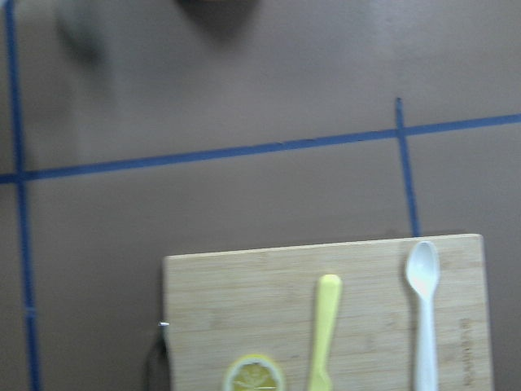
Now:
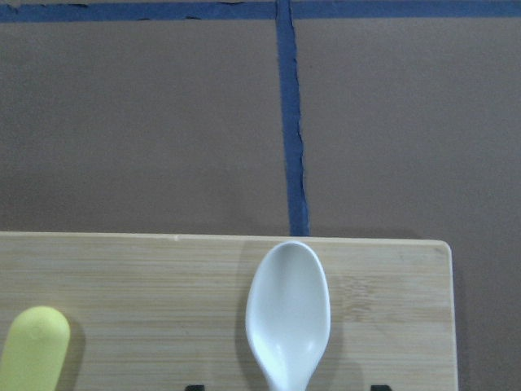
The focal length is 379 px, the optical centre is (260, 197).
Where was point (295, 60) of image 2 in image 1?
[407, 156]
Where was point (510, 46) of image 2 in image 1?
[502, 139]
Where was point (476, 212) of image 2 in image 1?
[489, 219]
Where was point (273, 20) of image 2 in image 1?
[396, 138]
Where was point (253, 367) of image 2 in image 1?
[408, 290]
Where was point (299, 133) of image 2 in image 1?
[412, 190]
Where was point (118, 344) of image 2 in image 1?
[356, 286]
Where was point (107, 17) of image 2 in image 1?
[323, 143]
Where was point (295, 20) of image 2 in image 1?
[406, 136]
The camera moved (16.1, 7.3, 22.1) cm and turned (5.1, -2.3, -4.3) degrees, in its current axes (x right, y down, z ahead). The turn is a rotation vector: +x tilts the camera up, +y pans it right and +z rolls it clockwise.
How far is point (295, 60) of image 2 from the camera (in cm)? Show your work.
In image 1: (407, 156)
Lens distortion: small
Without the rotation = (407, 156) rotated by (-5.1, 2.3, 4.3) degrees = (426, 201)
Disparity in y = 201 - 60 = 141 px
Pixels from centre = 201 - 197 = 4 px
Depth = (focal length * move down - pixels from centre * move ahead) / disparity = (379 * 7.3 - 4 * 22.1) / 141 = (2766.7 - 88.4) / 141 = 2678.3 / 141 = 19.0 cm
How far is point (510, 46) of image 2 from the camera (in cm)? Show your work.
In image 1: (502, 139)
Lens distortion: small
Without the rotation = (502, 139) rotated by (-5.1, 2.3, 4.3) degrees = (525, 191)
Disparity in y = 191 - 46 = 145 px
Pixels from centre = 191 - 197 = -6 px
Depth = (focal length * move down - pixels from centre * move ahead) / disparity = (379 * 7.3 - (-6) * 22.1) / 145 = (2766.7 - (-132.6)) / 145 = 2899.3 / 145 = 20.0 cm
